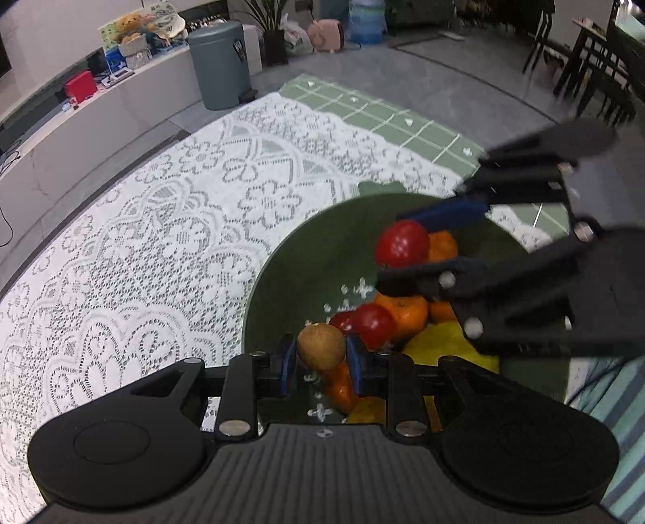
1. Can you see whether the surface at [127, 143] or the surface at [438, 42] is farther from the camera?
The surface at [438, 42].
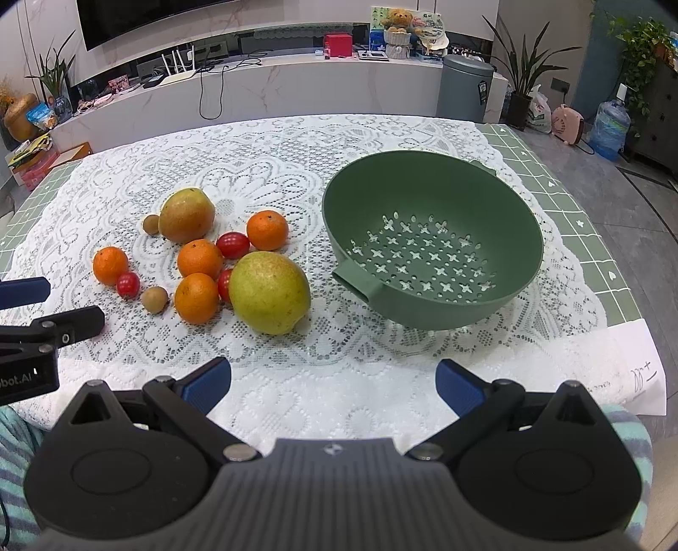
2. Can you see whether the surface at [515, 84] or the surface at [374, 415] is farther from the camera?
The surface at [515, 84].
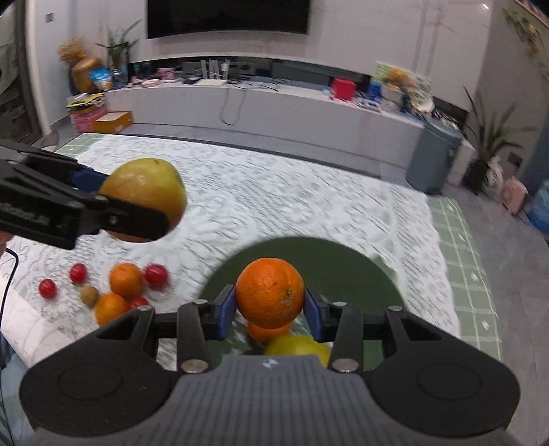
3. Can you see whether the surface at [147, 294] or the surface at [295, 76] is farther from the camera?
The surface at [295, 76].
